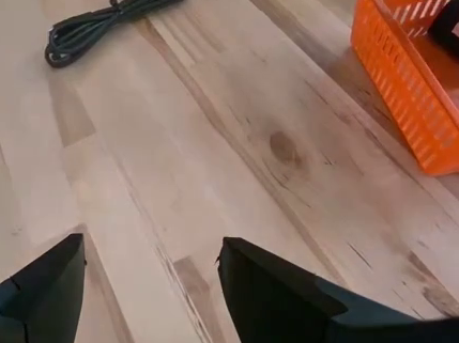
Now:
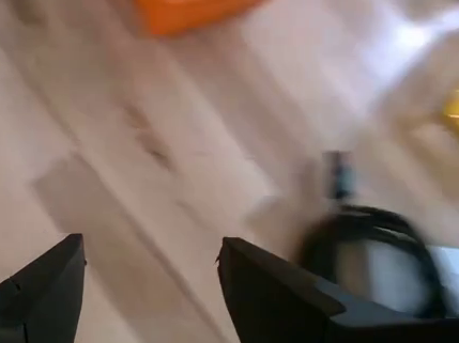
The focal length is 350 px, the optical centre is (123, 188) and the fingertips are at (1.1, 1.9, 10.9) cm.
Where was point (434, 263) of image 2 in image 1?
out of view
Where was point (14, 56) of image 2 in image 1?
[273, 192]
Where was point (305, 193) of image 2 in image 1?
out of view
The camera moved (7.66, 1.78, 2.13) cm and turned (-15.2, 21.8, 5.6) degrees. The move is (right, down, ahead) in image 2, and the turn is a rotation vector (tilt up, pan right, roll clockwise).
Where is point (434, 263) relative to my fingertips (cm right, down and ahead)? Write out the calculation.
In image 1: out of view, so can't triangulate
Estimated depth ≈ 22.6 cm
Right of the camera ≈ 20.4 cm
Down from the camera ≈ 4.9 cm
From the fingertips = (right, down, depth) − fingertips = (20.4, 4.9, 22.6) − (1.1, 1.9, 10.9) = (19.3, 3.0, 11.7) cm
Is that point where the fingertips would close? no
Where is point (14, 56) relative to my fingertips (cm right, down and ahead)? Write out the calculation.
In image 1: (273, 192)
Lens distortion: small
Corrected for the turn = (273, 192) rotated by (15.2, -21.8, -5.6) degrees = (129, 92)
Shift in x = 129 − 14 = 115 px
Pixels from centre = 129 − 123 = 6 px
Depth = (focal length × move right − pixels from centre × move ahead) / shift = (350 × 7.66 − 6 × 2.13) / 115 = (2681 − 12.78) / 115 = 2668.22 / 115 = 23.2 cm
Right of the camera = (x − centre x) × depth / focal length = (14 − 123) × 23.2 / 350 = -7.2 cm
Down from the camera = (y − centre y) × depth / focal length = (56 − 188) × 23.2 / 350 = -8.7 cm
From the fingertips = (right, down, depth) − fingertips = (-7.2, -8.7, 23.2) − (1.1, 1.9, 10.9) = (-8.3, -10.6, 12.3) cm
Is that point where the fingertips would close? no
